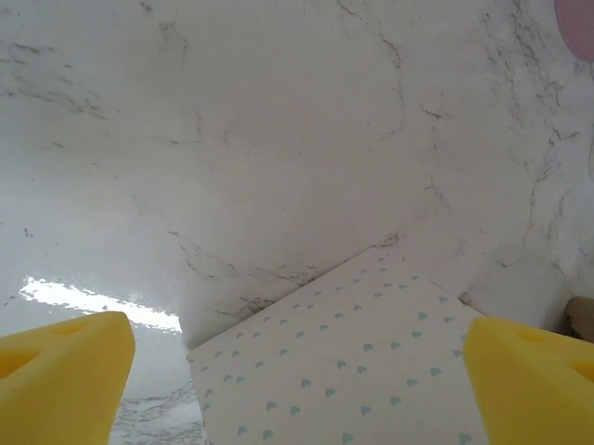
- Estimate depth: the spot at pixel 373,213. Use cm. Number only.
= 19.3
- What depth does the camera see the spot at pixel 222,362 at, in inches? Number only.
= 6.2
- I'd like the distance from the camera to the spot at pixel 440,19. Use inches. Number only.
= 6.8
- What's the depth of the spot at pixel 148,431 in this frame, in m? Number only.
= 0.177
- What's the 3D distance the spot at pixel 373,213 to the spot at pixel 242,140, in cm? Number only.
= 8.1
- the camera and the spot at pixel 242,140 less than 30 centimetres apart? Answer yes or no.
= yes
